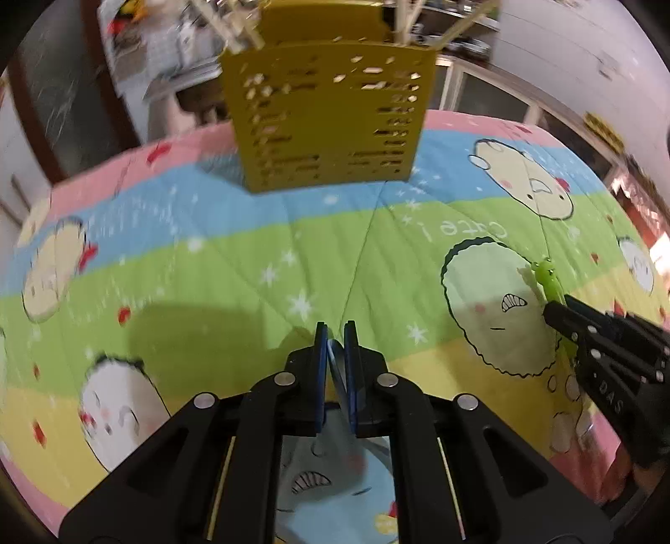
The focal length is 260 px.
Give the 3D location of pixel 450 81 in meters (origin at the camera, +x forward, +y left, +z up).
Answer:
(1.124, -0.679, 1.088)

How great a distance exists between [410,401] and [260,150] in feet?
0.632

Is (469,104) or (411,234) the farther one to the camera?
(469,104)

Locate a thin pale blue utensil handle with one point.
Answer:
(337, 368)

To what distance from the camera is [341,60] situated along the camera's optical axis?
0.129 meters

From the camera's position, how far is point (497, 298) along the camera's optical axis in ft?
0.517

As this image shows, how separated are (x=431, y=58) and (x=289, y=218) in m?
0.166

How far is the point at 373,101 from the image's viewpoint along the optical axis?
0.524ft

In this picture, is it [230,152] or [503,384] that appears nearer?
[503,384]

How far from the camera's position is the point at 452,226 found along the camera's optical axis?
7.67 inches

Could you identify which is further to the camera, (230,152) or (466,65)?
(466,65)

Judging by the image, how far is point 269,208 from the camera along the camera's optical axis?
8.05 inches

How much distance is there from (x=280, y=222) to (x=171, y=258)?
9.2 centimetres

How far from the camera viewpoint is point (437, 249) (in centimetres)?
18.0

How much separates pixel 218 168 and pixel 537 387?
1.090 ft

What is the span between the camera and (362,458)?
4.23 inches

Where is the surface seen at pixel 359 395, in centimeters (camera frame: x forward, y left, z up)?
(7.3, -0.8, -4.0)

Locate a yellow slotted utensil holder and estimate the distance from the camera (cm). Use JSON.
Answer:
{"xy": [330, 121], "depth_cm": 17.1}

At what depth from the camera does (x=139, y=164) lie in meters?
0.247
